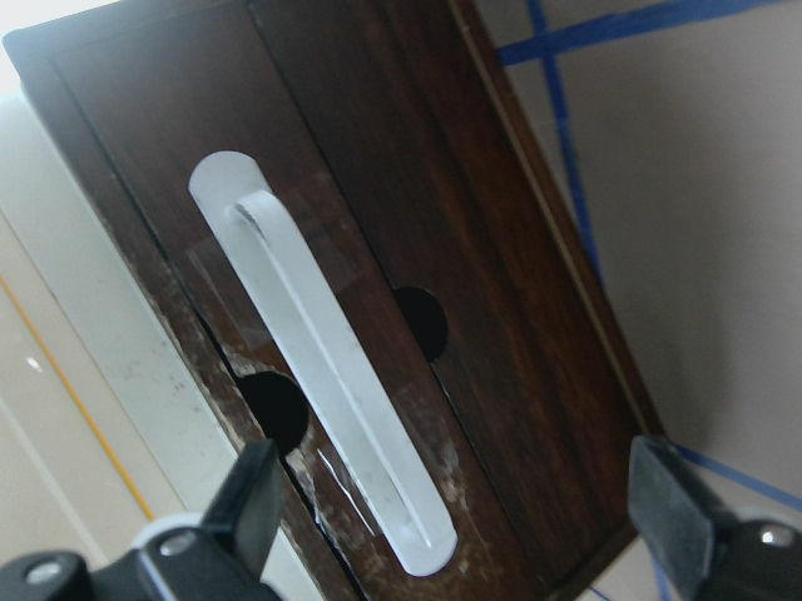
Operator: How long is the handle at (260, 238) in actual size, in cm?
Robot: Around 20.9 cm long.
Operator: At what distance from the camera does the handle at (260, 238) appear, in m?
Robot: About 0.214 m.
